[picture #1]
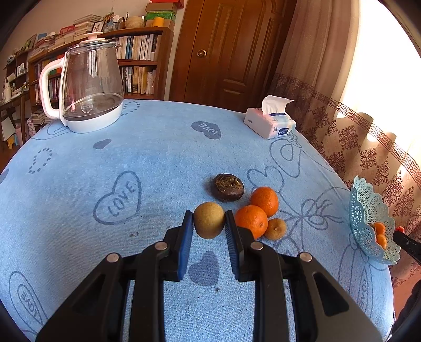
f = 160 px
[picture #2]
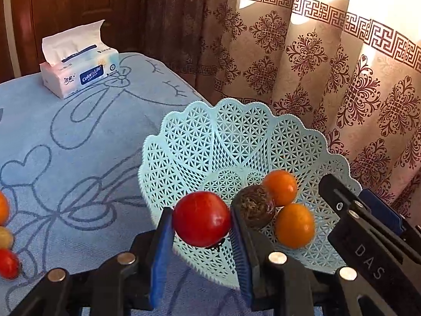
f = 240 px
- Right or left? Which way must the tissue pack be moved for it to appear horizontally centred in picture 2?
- right
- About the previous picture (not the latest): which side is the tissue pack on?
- right
